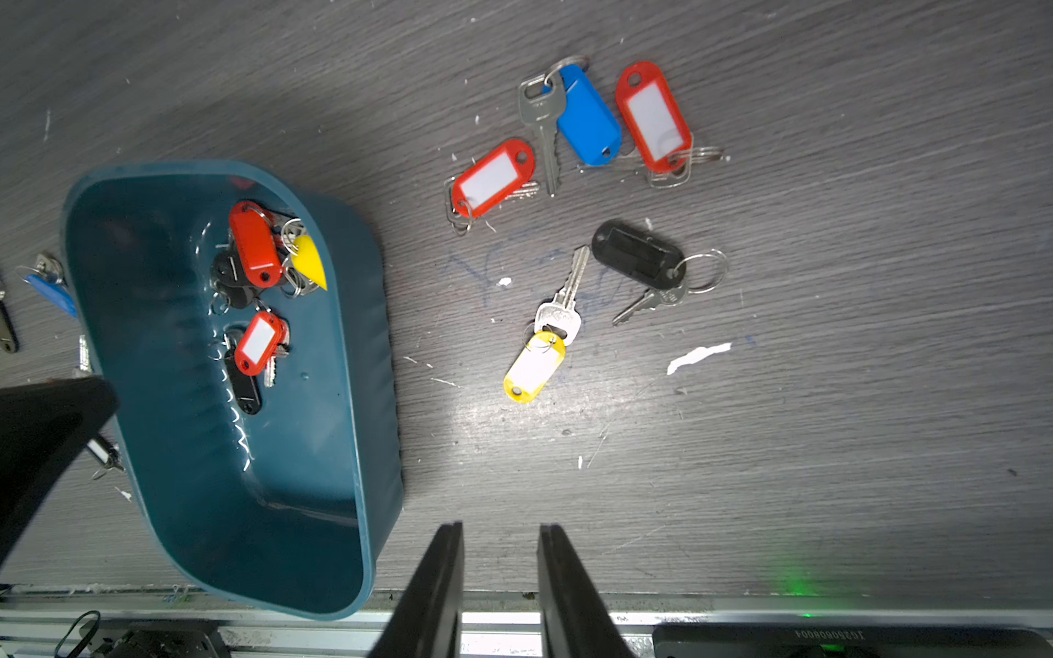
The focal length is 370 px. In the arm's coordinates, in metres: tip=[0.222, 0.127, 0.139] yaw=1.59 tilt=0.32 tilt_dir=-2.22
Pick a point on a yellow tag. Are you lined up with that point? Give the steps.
Yellow tag: at (543, 355)
Where the gripper would land: (570, 362)
Error right in the picture ≈ -0.015 m
Error up in the picture ≈ 0.005 m
Picture right, in the arm's axes = (cos(yaw), sin(yaw)) = (cos(1.59), sin(1.59)) = (-0.019, 1.000)
Picture up, in the arm's axes = (-sin(yaw), cos(yaw)) = (-1.000, -0.019)
Move = error right × picture right + error up × picture up = -0.015 × (-0.019, 1.000) + 0.005 × (-1.000, -0.019) = (-0.005, -0.015) m
Goal = tip + move = (0.222, 0.127) + (-0.005, -0.015) = (0.217, 0.112) m
Length of the move = √((-0.005)² + (-0.015)²) = 0.016 m
Lined up (within 0.02 m)? 0.016 < 0.02, so yes
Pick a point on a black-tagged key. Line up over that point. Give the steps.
Black-tagged key: at (627, 250)
Where the gripper would land: (570, 362)
Error right in the picture ≈ 0.027 m
Error up in the picture ≈ 0.061 m
Picture right, in the arm's axes = (cos(yaw), sin(yaw)) = (cos(1.59), sin(1.59)) = (-0.019, 1.000)
Picture up, in the arm's axes = (-sin(yaw), cos(yaw)) = (-1.000, -0.019)
Move = error right × picture right + error up × picture up = 0.027 × (-0.019, 1.000) + 0.061 × (-1.000, -0.019) = (-0.062, 0.026) m
Goal = tip + move = (0.222, 0.127) + (-0.062, 0.026) = (0.160, 0.153) m
Length of the move = √((-0.062)² + 0.026²) = 0.067 m
Lined up before moving (within 0.02 m)? 0.067 ≥ 0.02, so no
